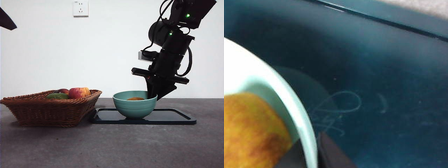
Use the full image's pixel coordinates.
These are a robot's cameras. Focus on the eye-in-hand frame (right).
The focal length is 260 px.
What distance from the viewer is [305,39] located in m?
0.160

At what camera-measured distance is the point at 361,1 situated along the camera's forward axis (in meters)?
0.157

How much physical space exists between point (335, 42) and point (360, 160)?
0.072m

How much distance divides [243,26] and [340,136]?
0.094 m

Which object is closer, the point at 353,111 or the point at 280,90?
the point at 280,90

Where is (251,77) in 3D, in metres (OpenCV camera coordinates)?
(-0.041, -0.003, 0.122)

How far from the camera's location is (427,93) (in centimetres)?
15.3

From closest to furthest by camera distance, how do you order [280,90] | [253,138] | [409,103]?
[280,90]
[253,138]
[409,103]

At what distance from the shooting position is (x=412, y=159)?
15.1 cm

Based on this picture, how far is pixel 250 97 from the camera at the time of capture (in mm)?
120

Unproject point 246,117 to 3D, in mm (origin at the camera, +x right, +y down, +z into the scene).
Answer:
(-40, 15, 114)

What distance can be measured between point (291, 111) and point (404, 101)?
84mm

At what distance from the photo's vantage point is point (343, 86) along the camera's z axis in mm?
157

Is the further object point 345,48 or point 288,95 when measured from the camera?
point 345,48

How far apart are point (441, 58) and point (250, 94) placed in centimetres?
10.8

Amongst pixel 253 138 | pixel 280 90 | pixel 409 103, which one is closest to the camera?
pixel 280 90

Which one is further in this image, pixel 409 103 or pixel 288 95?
pixel 409 103

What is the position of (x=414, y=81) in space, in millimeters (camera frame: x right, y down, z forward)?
(45, -2, 154)

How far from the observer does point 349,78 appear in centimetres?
15.7

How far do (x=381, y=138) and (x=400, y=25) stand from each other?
67 mm

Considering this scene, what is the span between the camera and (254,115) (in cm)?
11.6

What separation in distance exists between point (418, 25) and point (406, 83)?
0.112ft

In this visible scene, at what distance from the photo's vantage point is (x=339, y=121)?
0.509 ft
